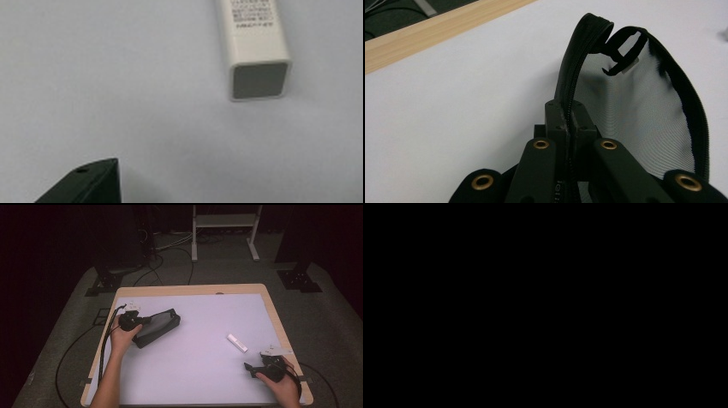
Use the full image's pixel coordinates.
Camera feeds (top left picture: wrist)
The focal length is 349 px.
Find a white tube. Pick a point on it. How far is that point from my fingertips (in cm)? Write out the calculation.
Where the fingertips would meet: at (250, 172), depth ≈ 11.2 cm
White tube: at (248, 21), depth ≈ 11.2 cm
Forward = object depth - fingertip depth = 11.2 - 11.2 = 0.0 cm
Right of the fingertips ≈ -0.1 cm
Down from the fingertips ≈ -4.8 cm
Straight-line distance = √(forward² + right² + down²) = √(0.0² + (-0.1)² + (-4.8)²) = 4.8 cm
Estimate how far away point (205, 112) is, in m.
0.12
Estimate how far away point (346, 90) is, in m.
0.12
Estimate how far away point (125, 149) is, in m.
0.11
